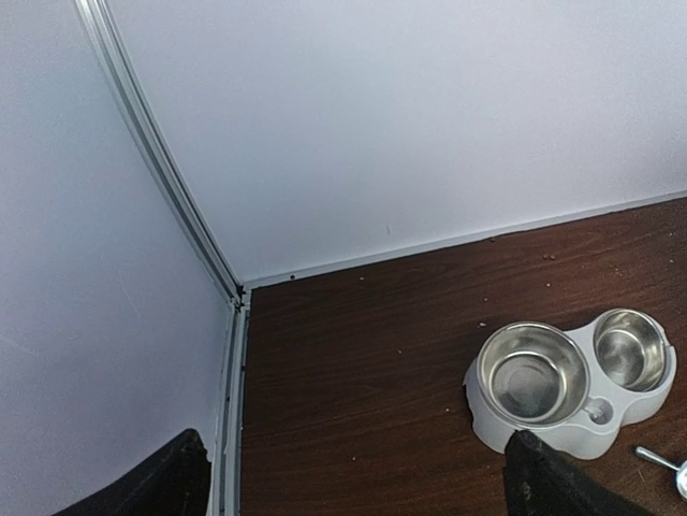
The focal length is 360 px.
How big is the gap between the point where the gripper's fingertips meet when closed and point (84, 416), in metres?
0.310

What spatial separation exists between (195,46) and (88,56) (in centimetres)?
14.8

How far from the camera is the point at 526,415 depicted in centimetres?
36.6

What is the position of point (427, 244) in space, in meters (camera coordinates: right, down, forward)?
(0.135, -0.044, 0.641)

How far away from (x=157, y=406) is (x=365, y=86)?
498 millimetres

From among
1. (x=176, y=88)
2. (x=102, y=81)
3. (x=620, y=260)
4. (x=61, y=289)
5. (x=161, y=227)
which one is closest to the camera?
(x=61, y=289)

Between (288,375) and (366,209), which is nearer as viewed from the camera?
(288,375)

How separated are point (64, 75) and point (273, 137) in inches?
11.95

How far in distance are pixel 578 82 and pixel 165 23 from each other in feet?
2.051

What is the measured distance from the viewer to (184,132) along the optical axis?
1.539ft

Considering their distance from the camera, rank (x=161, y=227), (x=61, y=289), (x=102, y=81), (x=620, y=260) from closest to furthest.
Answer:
(x=61, y=289) → (x=102, y=81) → (x=161, y=227) → (x=620, y=260)

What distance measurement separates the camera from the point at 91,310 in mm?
304

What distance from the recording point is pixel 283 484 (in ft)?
1.260

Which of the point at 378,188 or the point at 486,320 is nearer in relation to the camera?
the point at 486,320

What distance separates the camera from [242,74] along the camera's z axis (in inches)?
16.84

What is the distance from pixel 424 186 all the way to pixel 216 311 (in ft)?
1.377

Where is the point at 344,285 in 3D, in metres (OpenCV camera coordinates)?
(-0.015, 0.027, 0.606)

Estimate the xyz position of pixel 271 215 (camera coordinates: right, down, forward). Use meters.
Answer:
(-0.136, -0.089, 0.584)

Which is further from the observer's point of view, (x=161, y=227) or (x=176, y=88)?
(x=161, y=227)

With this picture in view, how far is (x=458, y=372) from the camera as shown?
452 mm

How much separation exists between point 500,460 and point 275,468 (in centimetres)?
27.5

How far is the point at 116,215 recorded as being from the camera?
0.376 meters

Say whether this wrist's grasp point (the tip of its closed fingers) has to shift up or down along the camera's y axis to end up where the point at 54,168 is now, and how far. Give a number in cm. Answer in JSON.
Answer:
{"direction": "up", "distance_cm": 15.5}

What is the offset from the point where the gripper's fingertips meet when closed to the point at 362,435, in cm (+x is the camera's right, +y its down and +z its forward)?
(1.1, 15.4, 32.3)

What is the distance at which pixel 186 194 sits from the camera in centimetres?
52.8

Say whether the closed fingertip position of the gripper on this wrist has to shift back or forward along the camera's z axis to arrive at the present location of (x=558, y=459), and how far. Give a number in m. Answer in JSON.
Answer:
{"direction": "back", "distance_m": 0.023}

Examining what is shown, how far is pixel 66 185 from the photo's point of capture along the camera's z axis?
288 millimetres
